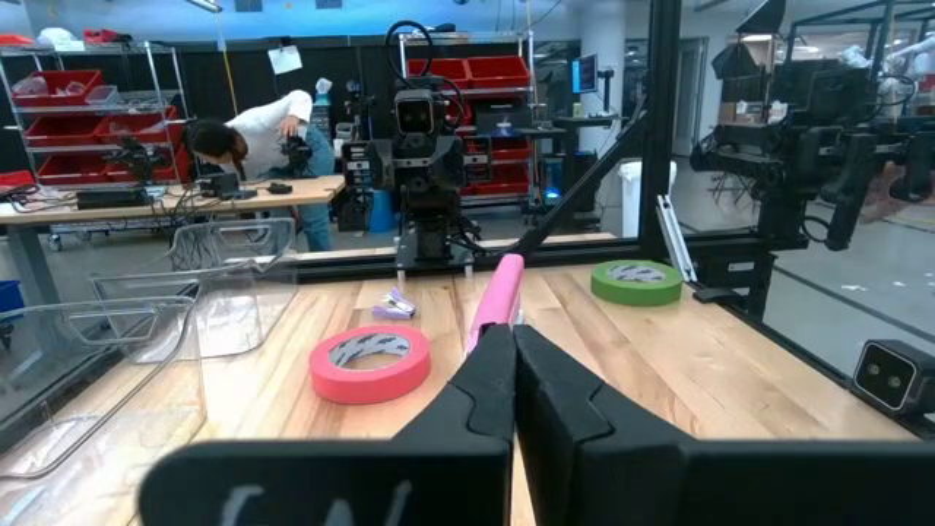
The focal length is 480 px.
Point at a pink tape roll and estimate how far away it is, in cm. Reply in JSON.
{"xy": [345, 386], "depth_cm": 43.1}
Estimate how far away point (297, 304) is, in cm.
67.6
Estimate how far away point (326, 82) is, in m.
4.713
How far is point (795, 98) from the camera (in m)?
0.758
